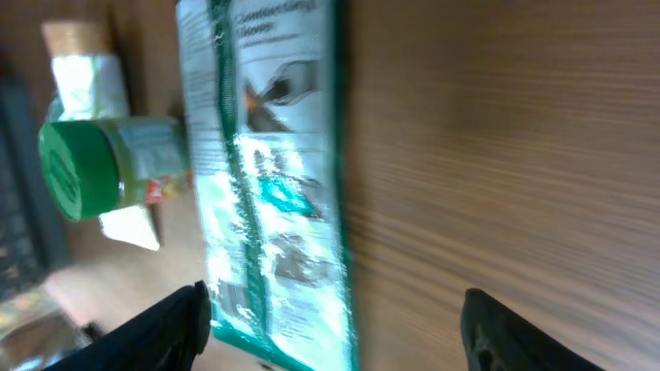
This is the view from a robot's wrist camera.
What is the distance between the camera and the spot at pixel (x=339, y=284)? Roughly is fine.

19 centimeters, roughly.

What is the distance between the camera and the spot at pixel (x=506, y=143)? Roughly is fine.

14 centimeters, roughly.

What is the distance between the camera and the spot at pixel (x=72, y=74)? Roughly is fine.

28 centimeters, roughly.

